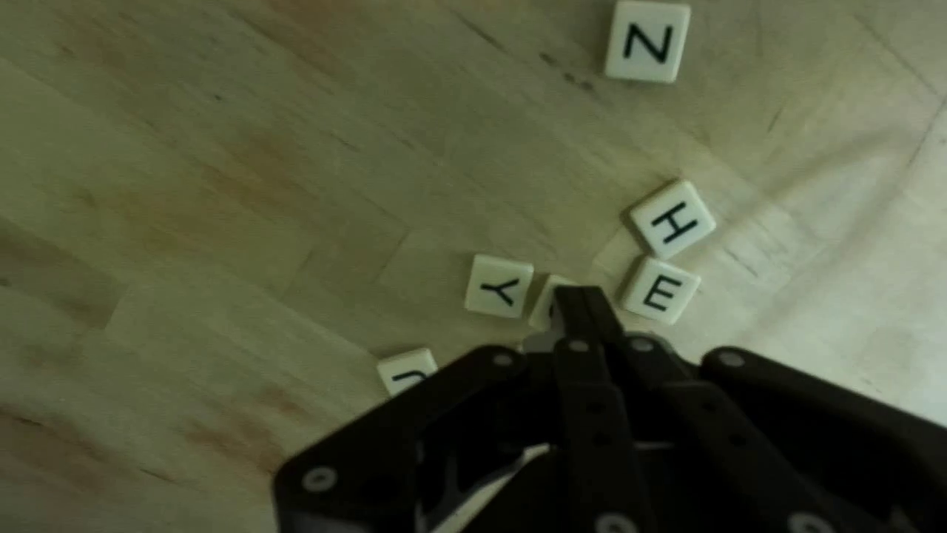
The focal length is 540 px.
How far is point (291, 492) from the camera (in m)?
0.082
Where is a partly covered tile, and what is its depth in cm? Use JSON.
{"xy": [408, 369], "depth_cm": 18.2}
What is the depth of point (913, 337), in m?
0.181
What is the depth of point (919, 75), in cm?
14.7
